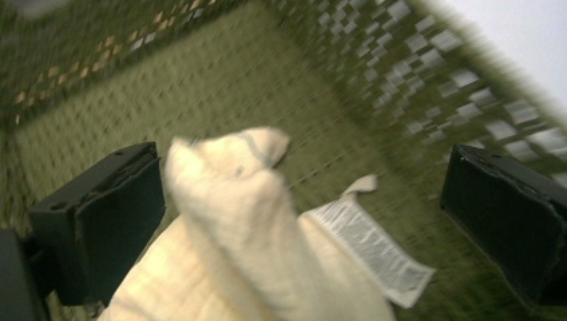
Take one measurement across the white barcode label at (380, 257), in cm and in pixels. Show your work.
Real span ≈ 8.1 cm
Endpoints: (322, 206), (420, 292)
Apparent span = √((420 − 322)² + (292 − 206)²) = 130 px
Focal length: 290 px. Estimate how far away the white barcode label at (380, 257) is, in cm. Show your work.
Distance = focal length × real span ÷ apparent span = 290 × 8.1 ÷ 130 = 18.1 cm
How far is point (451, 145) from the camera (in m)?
0.142
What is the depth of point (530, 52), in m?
0.231
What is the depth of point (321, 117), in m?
0.222
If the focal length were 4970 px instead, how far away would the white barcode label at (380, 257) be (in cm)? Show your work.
Distance = focal length × real span ÷ apparent span = 4970 × 8.1 ÷ 130 = 309.7 cm
